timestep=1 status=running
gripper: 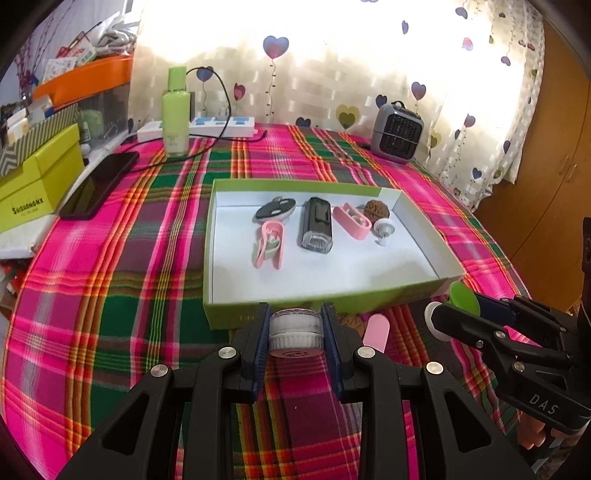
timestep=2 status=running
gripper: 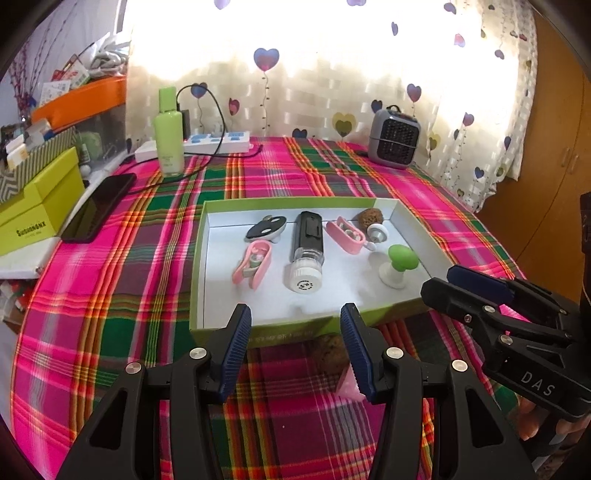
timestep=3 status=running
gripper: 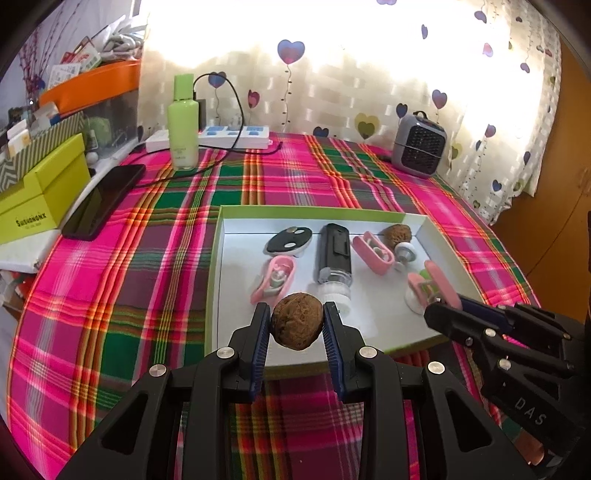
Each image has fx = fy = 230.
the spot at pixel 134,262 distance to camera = 18.0 cm
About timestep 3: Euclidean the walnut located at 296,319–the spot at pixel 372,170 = 38.9 cm
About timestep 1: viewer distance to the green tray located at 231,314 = 13.4 cm
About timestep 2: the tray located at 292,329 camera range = 14.0 cm
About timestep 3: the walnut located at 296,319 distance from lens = 10.4 cm
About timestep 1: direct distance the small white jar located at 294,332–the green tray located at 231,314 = 5.3 cm
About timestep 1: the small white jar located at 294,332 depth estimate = 9.8 cm
